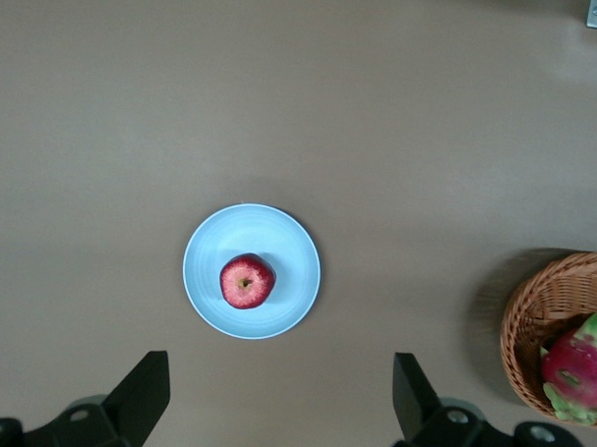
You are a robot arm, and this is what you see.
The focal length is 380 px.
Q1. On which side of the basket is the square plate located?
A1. The plate is round rather than square, and it is to the left of the basket.

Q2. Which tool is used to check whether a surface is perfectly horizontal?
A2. A spirit level

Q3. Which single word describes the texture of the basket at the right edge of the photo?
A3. Woven

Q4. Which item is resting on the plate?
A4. A red apple is resting on the plate.

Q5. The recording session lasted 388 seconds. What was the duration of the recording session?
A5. The recording session lasted 388 seconds.

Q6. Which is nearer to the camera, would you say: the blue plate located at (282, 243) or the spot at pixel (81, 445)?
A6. The spot at pixel (81, 445) sits closer.

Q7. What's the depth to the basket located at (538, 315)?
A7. 0.550 metres from the camera.

